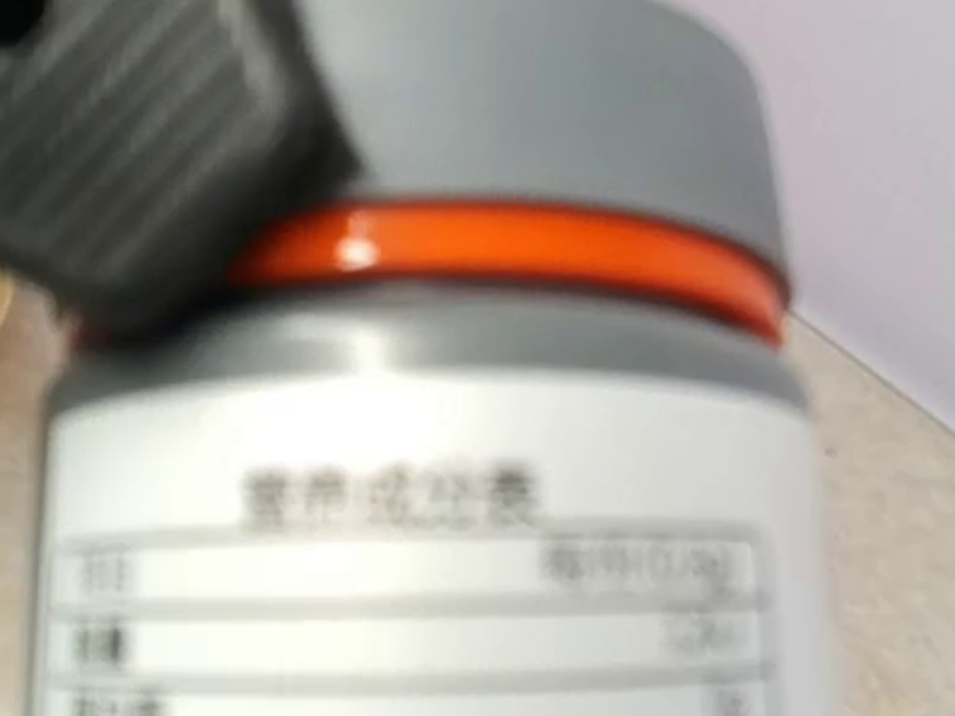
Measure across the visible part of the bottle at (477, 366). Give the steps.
True size ≈ 3.8 cm
Opposite edges: (75, 366), (782, 366)
Size in the image = 782 − 75 = 707 px
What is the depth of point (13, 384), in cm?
55.9
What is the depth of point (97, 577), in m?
0.058
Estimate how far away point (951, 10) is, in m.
0.704
